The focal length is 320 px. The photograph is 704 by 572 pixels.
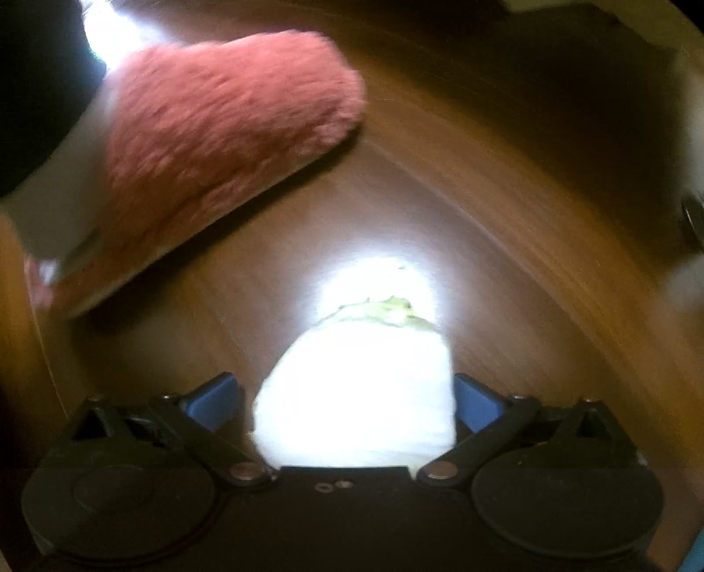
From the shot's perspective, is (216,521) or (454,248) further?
(454,248)

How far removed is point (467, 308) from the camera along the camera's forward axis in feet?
0.471

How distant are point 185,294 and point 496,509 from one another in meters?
0.163

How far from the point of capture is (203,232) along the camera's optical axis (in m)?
0.166

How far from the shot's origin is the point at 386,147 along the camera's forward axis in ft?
0.567

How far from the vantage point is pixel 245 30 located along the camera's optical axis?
248mm

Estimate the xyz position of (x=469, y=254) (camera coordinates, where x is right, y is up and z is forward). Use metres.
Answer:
(0.061, 0.023, 0.150)

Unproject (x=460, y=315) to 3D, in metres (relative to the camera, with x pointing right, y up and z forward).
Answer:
(0.053, -0.007, 0.143)

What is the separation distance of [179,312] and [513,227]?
0.590 feet

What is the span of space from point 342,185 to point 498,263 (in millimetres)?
90

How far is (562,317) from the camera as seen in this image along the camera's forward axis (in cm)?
13.8

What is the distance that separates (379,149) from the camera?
0.172 meters

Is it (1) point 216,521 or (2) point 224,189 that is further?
(2) point 224,189

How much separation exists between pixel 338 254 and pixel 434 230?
0.049 meters

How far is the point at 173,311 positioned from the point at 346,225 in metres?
0.100

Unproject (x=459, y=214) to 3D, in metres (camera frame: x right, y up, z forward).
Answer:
(0.059, 0.045, 0.157)

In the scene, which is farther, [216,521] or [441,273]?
[441,273]

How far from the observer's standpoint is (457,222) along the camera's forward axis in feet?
0.510

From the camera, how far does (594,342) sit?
13.2 cm

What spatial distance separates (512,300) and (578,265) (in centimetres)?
5.1

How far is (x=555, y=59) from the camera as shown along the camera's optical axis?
19.6 cm
